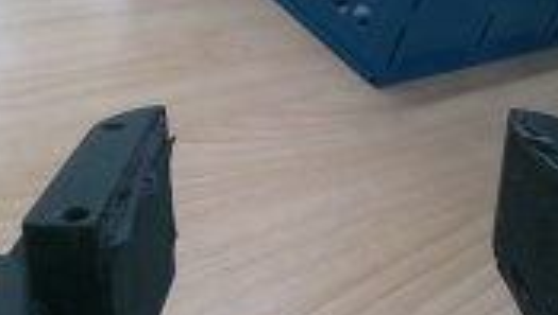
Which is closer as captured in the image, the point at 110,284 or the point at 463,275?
the point at 110,284

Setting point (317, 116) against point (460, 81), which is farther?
point (460, 81)

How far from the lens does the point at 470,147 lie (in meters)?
0.37

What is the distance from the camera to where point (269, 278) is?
0.26m

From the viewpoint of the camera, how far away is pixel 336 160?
328 mm

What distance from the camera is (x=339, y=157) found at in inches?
13.06

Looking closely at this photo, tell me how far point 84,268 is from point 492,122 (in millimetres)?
354

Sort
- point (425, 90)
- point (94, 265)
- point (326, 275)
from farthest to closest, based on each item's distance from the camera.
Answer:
point (425, 90) → point (326, 275) → point (94, 265)

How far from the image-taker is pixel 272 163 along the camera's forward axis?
12.36 inches

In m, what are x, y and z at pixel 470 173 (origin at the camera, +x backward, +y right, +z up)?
(-0.352, 0.098, -0.008)

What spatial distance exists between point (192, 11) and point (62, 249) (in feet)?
1.10

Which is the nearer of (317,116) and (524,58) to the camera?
(317,116)

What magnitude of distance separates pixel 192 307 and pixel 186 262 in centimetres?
2.0

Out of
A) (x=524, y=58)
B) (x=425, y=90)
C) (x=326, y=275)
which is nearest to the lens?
(x=326, y=275)

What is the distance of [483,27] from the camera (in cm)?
42.0

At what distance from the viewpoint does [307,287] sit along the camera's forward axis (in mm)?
263

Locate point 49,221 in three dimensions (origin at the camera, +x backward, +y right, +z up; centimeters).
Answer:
(-7.7, -2.5, -0.7)

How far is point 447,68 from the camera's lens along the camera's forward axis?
1.399 feet

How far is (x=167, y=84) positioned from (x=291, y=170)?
0.08 meters

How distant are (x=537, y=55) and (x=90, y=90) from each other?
0.32 meters

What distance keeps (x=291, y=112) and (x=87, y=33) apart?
0.11 meters

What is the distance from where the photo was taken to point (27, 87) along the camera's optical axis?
12.13 inches

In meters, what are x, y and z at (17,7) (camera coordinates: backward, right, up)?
(-0.353, -0.132, 0.076)
